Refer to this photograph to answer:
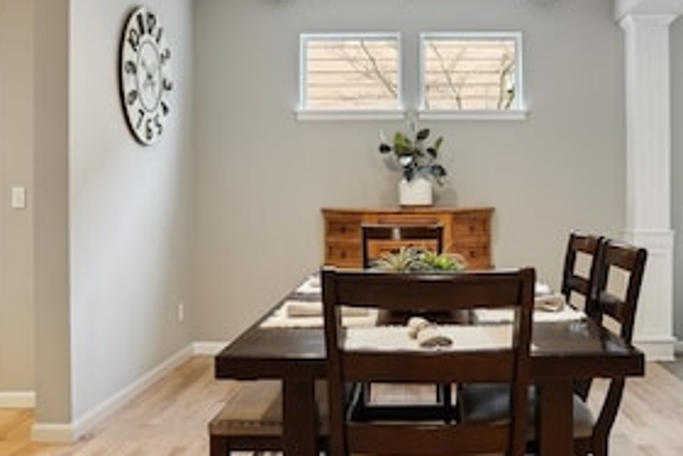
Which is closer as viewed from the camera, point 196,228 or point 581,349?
point 581,349

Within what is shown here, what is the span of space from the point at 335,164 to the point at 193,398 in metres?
2.11

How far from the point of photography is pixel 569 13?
592 cm

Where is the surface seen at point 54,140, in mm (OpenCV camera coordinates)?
(-1286, -393, 3965)

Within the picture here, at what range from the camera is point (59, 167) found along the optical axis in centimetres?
395

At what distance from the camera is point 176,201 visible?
571 cm

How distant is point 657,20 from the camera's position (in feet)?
18.3

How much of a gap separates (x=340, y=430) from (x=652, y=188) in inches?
176

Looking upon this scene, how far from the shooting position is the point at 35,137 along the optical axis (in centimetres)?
397

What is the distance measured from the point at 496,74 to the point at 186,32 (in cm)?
219

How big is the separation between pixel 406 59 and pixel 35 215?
3.03 metres

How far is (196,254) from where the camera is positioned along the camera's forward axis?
20.2 ft

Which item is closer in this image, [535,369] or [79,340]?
[535,369]

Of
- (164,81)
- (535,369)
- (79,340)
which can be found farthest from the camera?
(164,81)

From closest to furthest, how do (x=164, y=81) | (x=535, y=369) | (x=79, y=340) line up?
(x=535, y=369) < (x=79, y=340) < (x=164, y=81)

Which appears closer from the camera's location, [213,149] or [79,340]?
[79,340]

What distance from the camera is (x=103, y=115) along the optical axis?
14.3ft

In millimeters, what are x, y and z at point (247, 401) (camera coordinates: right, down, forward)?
(-281, 531, 2587)

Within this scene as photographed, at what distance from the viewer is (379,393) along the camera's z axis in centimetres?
452

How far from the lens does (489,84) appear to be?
605 centimetres

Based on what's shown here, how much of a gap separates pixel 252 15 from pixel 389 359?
4779 millimetres

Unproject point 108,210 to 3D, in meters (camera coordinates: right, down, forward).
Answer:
(-1.18, -0.08, 4.45)

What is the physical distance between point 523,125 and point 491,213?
71 centimetres
